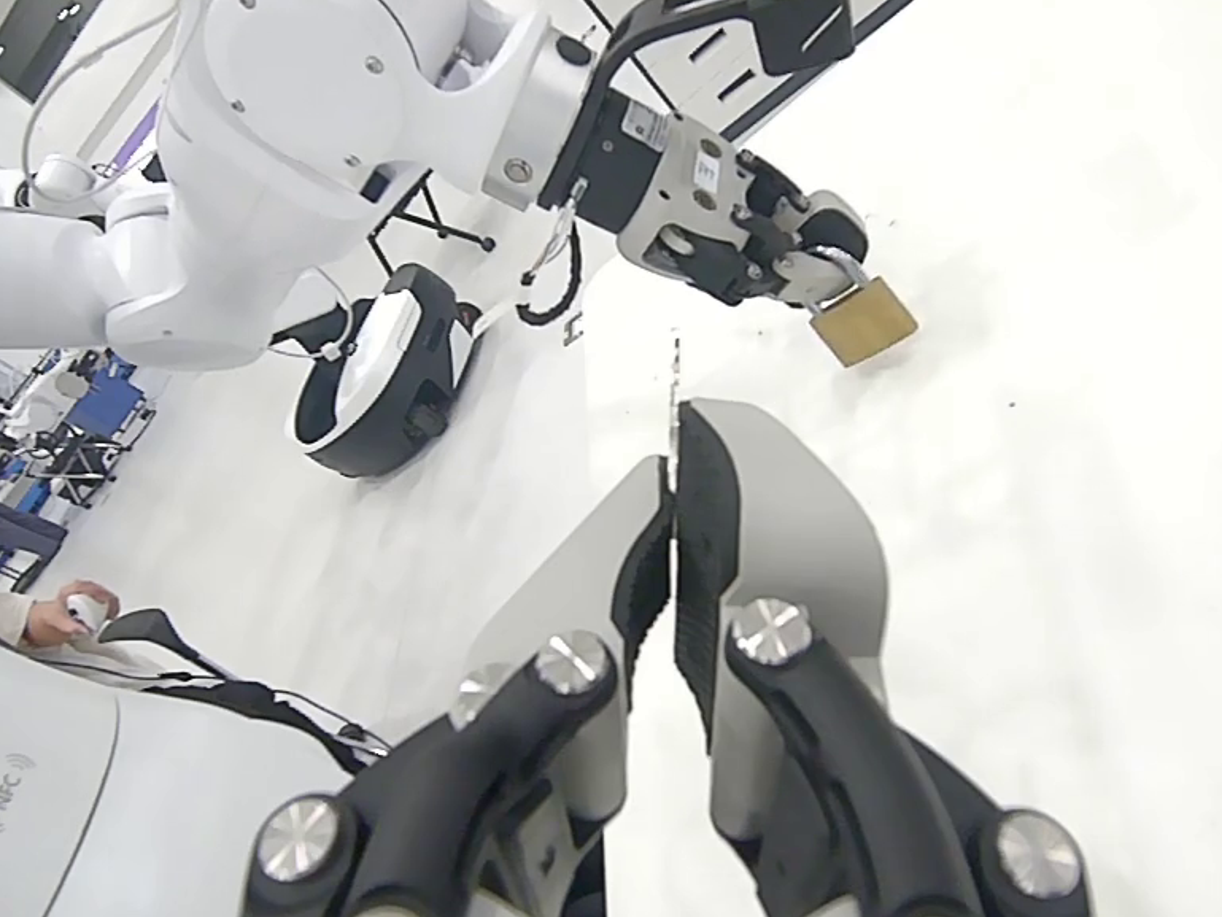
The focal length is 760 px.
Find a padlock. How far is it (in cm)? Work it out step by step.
Position in the image: (866, 320)
Opposite edges: (816, 329), (881, 278)
Apparent span = √((881 − 816)² + (329 − 278)²) = 83 px
Real span ≈ 3.9 cm
Depth = focal length × real span ÷ apparent span = 760 × 3.9 ÷ 83 = 35.7 cm
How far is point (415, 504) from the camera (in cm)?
194.7
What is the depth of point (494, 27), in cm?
30.3
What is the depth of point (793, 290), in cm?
36.9
